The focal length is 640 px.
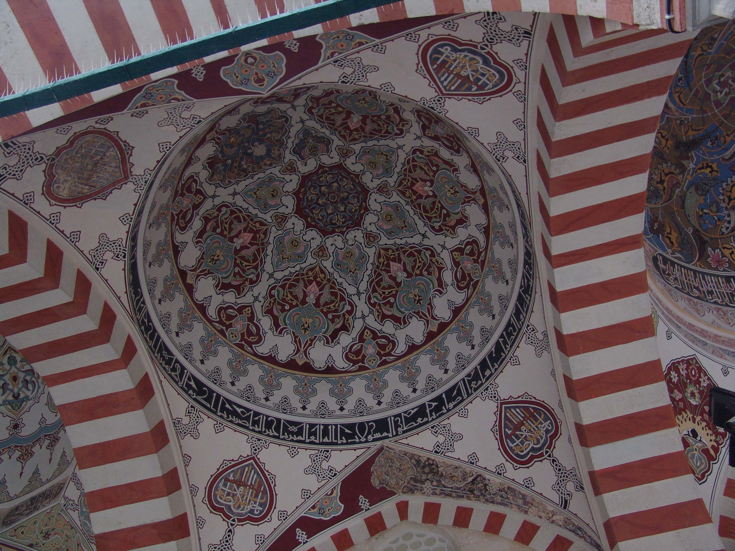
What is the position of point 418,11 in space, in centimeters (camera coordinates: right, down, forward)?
(24, -125, 303)

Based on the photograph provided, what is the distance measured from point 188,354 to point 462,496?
2.80 metres

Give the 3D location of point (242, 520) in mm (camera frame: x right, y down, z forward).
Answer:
(-1108, 2170, 5664)

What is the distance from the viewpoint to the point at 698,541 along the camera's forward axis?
4.74 metres

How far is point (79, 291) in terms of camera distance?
4.99 m

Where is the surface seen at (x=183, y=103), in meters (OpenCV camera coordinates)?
(-1.19, -1.11, 4.12)

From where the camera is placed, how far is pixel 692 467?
543 cm

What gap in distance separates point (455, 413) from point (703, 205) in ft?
9.63

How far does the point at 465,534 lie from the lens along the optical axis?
19.8 ft

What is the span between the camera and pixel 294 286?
634 centimetres

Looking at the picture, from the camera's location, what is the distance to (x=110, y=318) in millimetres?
5176

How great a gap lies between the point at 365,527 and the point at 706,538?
2.80 meters

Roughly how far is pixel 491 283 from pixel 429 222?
883mm

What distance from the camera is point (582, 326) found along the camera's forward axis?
16.2ft

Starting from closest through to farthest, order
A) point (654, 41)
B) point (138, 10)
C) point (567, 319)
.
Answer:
1. point (138, 10)
2. point (654, 41)
3. point (567, 319)

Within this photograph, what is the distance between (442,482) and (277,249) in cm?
270

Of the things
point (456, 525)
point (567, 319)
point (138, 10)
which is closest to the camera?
point (138, 10)

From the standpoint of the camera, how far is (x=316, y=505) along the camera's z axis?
5.78 meters

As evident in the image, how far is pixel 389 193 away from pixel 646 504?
11.3 ft

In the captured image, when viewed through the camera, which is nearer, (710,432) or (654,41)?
(654,41)

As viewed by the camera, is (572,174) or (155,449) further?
(155,449)

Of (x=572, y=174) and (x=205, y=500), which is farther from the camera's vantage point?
(x=205, y=500)

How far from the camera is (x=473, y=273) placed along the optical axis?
600 cm
